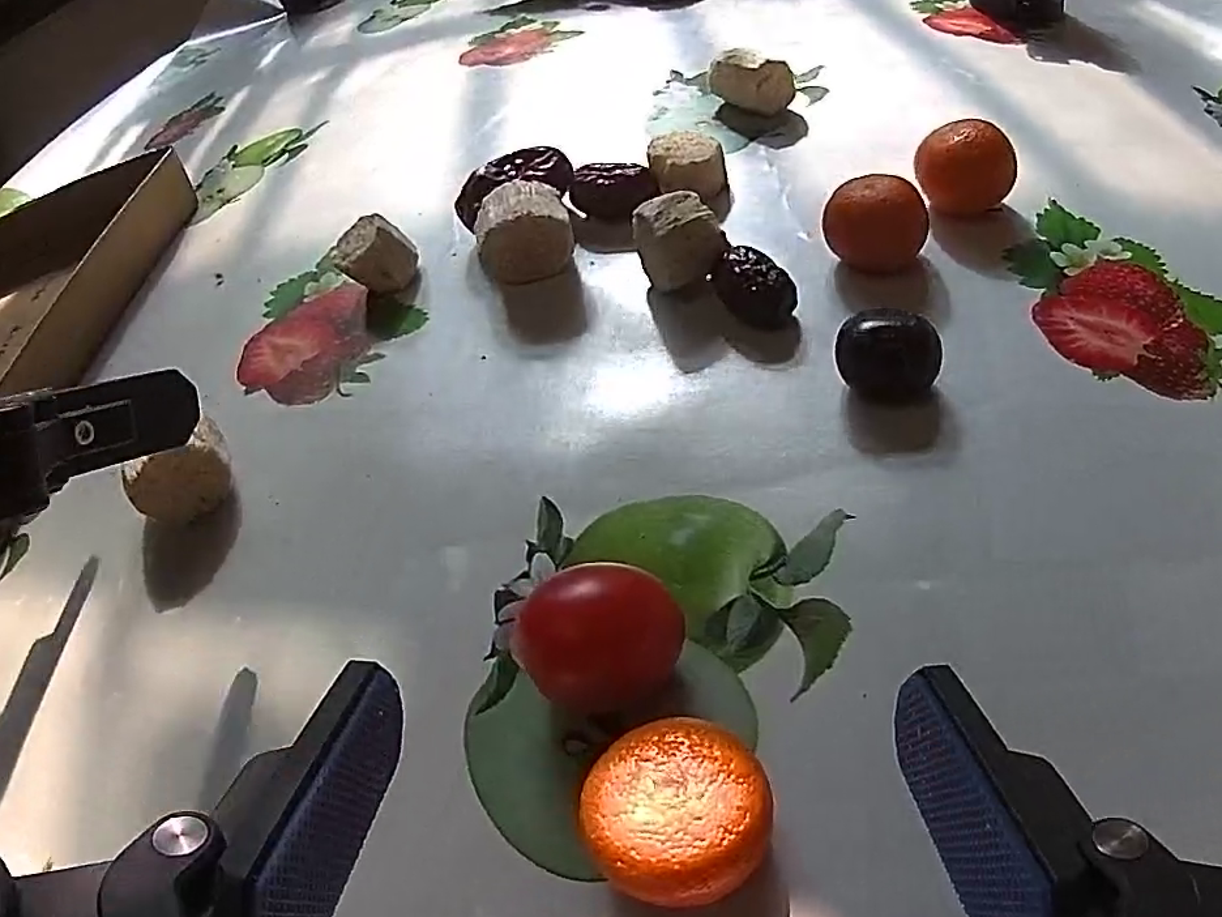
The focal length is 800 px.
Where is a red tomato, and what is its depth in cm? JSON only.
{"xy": [603, 631], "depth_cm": 14.3}
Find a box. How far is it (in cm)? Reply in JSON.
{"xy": [30, 295], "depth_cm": 34.3}
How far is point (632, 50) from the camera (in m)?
0.380
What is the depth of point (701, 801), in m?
0.119
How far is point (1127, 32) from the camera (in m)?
0.342
